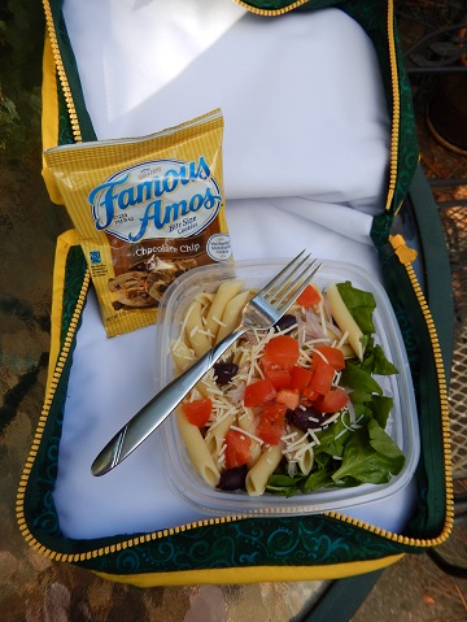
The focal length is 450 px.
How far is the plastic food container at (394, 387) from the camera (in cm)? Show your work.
Opposite edges: (155, 387), (413, 387)
Actual span: about 17.3 cm
Apparent span = 413 - 155 = 258 px
Distance = focal length * actual span / apparent span = 450 * 17.3 / 258 = 30.2 cm
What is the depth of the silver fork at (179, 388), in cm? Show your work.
Opposite edges: (97, 477), (316, 258)
Actual span: about 18.9 cm
Apparent span = sqrt((316 - 97)^2 + (477 - 258)^2) = 310 px
Distance = focal length * actual span / apparent span = 450 * 18.9 / 310 = 27.4 cm
